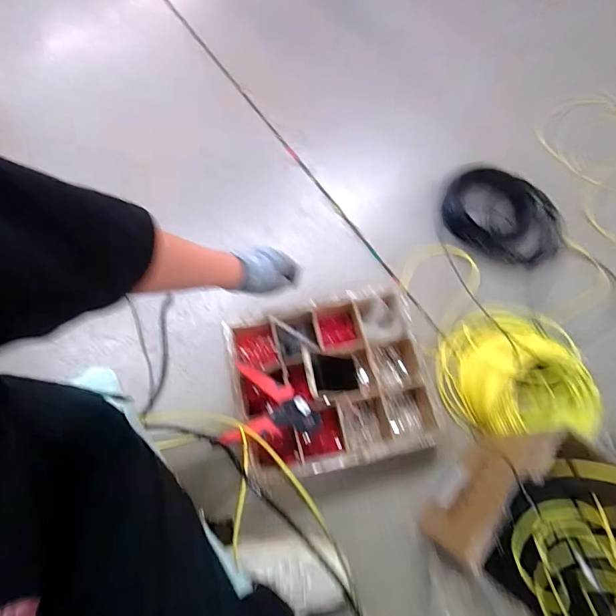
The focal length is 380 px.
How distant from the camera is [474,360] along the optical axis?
0.706 meters

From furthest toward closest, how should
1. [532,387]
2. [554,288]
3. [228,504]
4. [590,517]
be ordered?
1. [554,288]
2. [532,387]
3. [228,504]
4. [590,517]

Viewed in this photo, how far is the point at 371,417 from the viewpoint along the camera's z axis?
694 millimetres

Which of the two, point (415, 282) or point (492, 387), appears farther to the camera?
point (415, 282)

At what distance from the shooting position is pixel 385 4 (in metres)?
1.472

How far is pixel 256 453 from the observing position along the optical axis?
0.607m

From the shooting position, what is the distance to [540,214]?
82.2cm

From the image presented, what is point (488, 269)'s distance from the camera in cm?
81.6

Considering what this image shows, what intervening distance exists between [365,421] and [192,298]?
41.9 cm

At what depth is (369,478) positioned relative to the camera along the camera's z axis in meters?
0.724

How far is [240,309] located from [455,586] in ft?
1.962

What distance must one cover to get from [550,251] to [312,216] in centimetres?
51.3

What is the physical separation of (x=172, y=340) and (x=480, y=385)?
0.591 metres

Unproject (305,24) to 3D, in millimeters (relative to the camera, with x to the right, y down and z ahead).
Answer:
(-11, -1276, 1727)

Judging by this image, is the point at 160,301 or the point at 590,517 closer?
the point at 590,517

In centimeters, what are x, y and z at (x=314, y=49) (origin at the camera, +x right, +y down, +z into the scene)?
(2.9, -116.9, 173.4)

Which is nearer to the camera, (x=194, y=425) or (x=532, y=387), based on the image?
(x=194, y=425)

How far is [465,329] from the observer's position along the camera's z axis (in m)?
0.752

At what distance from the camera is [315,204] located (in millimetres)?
878

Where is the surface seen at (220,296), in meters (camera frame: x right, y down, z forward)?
(-0.181, -0.023, 0.792)

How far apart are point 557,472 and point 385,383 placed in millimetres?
288

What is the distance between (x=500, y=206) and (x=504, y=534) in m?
0.628

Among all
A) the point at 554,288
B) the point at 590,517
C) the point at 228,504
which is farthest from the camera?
the point at 554,288
